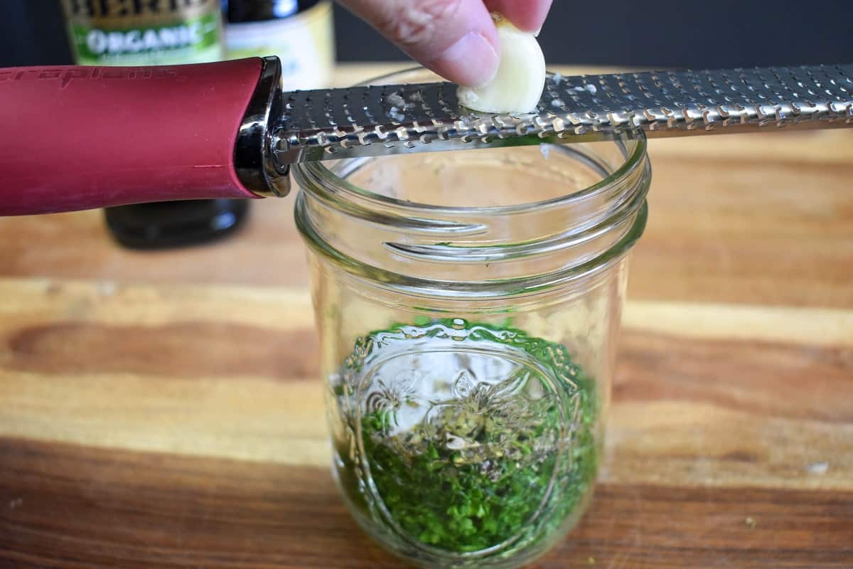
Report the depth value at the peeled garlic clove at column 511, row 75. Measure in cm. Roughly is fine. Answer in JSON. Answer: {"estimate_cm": 28}
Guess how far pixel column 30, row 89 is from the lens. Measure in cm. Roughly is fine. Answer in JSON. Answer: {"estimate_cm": 27}
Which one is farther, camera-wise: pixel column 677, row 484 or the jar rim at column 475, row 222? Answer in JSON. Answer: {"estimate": "pixel column 677, row 484"}
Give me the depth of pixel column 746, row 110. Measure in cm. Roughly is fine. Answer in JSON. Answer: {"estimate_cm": 28}
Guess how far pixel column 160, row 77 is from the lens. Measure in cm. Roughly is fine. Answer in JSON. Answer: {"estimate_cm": 28}
